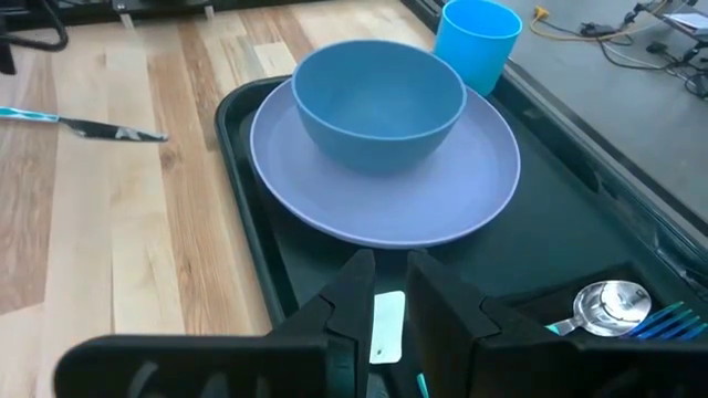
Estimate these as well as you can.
- Report the horizontal and vertical correction that brings the gripper in line with the fork @ (x=675, y=322). Round it.
- right: 0.24 meters; down: 0.13 meters
- What's the along-axis gap between the gripper tips and the knife? Round it.
- about 0.27 meters
- left/right distance from the fingertips to the knife
Round it.
- left: 0.27 meters
